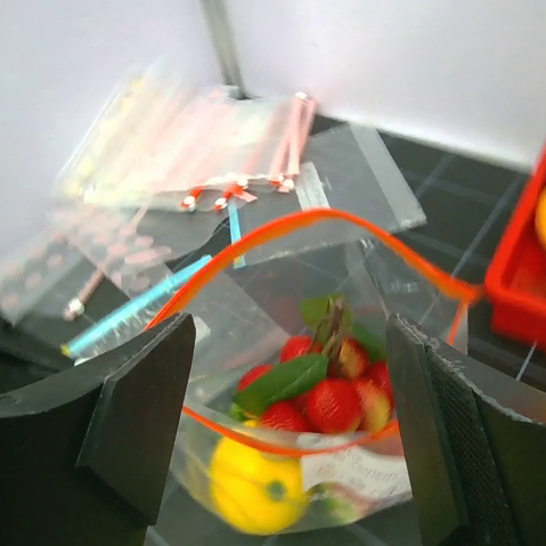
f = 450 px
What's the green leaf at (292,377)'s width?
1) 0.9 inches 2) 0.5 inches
1
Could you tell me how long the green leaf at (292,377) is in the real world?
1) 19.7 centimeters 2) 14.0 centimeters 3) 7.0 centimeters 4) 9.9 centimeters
3
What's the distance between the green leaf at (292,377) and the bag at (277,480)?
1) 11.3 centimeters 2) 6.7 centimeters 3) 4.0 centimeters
2
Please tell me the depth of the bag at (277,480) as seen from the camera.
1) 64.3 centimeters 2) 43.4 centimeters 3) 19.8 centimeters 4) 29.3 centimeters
4
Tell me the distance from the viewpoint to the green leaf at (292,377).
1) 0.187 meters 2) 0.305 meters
2
